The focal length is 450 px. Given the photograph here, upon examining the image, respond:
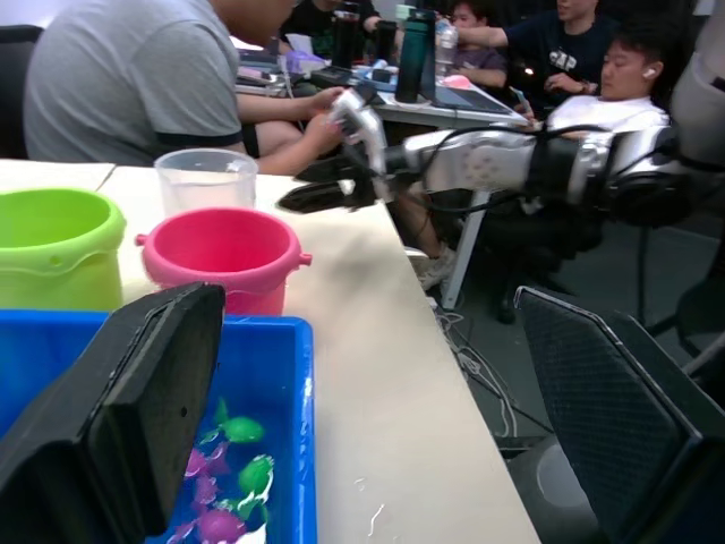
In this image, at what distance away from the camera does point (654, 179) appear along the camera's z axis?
346 millimetres

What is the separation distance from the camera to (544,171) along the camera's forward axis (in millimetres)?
409

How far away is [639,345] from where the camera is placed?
0.219 ft

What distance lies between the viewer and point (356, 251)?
53.3 centimetres

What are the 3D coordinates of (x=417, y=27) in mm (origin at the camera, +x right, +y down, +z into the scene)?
(163, -668, 1214)

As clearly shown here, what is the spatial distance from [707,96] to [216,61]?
725mm

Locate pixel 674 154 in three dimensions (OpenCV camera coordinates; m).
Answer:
(0.244, -0.089, 0.337)

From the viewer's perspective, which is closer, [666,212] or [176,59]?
[666,212]

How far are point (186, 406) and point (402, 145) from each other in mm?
415

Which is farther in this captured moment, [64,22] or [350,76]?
[350,76]

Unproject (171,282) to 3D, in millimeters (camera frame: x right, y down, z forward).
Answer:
(-126, 8, 300)

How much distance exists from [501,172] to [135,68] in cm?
66.1

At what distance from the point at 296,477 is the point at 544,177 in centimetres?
34.3

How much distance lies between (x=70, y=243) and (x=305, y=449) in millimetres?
225

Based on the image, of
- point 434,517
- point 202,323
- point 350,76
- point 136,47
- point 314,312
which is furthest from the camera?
point 350,76

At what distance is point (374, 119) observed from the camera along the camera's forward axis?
0.45m

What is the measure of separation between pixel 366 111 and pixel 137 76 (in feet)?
1.72

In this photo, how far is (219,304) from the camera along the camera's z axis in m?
0.09

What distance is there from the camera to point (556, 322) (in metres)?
0.08

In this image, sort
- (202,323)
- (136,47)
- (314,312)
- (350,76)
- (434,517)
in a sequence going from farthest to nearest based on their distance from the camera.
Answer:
1. (350,76)
2. (136,47)
3. (314,312)
4. (434,517)
5. (202,323)

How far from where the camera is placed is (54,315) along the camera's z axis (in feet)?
0.89

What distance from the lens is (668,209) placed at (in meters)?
0.35

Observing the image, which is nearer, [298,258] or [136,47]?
[298,258]
